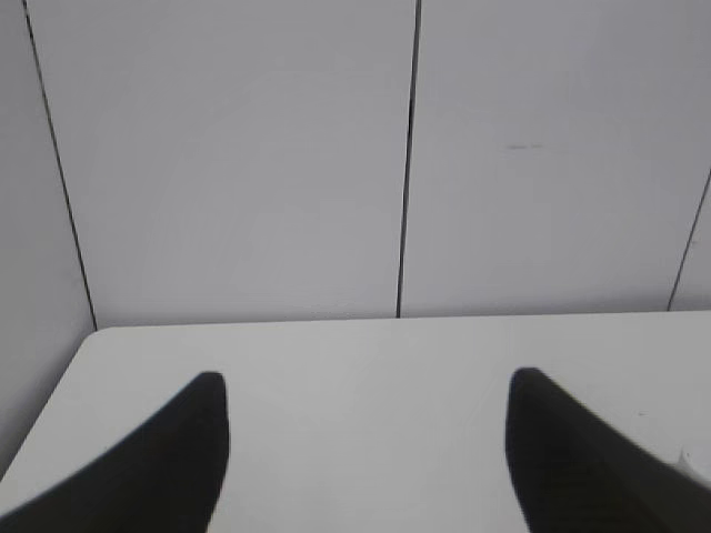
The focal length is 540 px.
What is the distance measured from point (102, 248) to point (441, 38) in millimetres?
425

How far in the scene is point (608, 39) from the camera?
0.54m

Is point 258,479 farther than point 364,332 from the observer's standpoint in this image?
No

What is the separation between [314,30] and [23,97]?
0.904ft

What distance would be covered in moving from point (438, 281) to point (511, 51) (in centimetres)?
26.9

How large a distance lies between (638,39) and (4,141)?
601mm

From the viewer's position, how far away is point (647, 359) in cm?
59.7

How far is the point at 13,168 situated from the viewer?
0.50 meters

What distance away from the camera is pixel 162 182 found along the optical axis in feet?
1.91

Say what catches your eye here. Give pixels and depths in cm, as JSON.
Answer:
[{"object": "wall panels", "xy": [223, 156], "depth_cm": 57.4}]

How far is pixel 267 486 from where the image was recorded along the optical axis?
44.1cm

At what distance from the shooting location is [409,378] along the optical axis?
566 millimetres

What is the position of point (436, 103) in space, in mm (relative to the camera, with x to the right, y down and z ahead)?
(79, -151, 559)

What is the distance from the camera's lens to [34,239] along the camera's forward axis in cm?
53.6

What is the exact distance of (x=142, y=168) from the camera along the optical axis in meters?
0.57

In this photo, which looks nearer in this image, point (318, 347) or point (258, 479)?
point (258, 479)

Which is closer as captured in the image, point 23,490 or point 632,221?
point 23,490

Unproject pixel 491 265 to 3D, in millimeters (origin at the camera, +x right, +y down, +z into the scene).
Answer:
(160, 18, 658)
